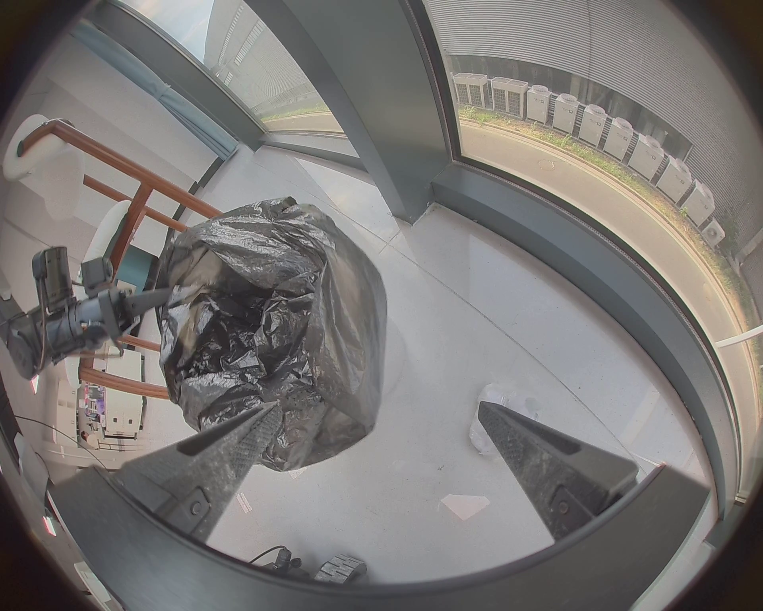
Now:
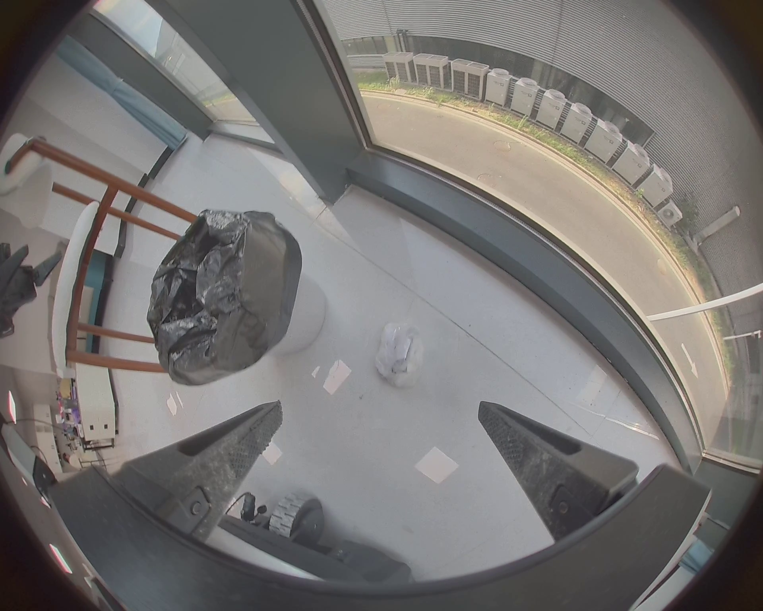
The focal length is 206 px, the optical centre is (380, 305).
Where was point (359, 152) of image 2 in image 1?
[446, 165]
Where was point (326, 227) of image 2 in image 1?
[403, 252]
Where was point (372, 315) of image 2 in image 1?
[464, 368]
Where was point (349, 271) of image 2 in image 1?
[435, 309]
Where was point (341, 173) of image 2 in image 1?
[426, 188]
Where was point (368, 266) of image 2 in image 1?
[460, 305]
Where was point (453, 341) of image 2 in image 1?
[558, 404]
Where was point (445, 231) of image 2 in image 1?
[552, 268]
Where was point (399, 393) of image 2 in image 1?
[488, 464]
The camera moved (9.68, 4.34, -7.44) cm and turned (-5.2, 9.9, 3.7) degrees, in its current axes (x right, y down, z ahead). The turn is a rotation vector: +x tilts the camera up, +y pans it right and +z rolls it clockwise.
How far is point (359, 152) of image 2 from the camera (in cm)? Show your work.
Same point in image 1: (446, 165)
Lens distortion: too large to triangulate
Depth ≈ 40.5 cm
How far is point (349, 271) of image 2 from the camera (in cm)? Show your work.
Same point in image 1: (435, 309)
Lens distortion: small
With the camera's turn undone = (435, 309) rotated by (5.2, -9.9, -3.7) degrees = (398, 288)
Disparity in x = 398 − 349 = 49 px
Pixels from centre = 398 − 380 = 18 px
Depth = (focal length × move right − pixels from centre × move ahead) / disparity = (206 × 9.68 − 18 × (-7.44)) / 49 = (1994.08 − (-133.92)) / 49 = 2128 / 49 = 43.4 cm
